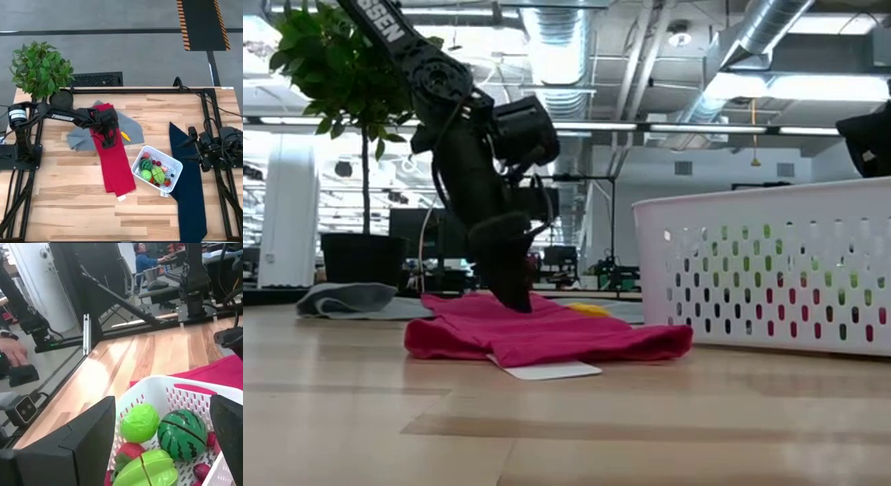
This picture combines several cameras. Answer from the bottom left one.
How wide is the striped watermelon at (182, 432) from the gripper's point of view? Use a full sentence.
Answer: A gripper closing on the striped watermelon at (182, 432) needs an opening of about 2.4 inches.
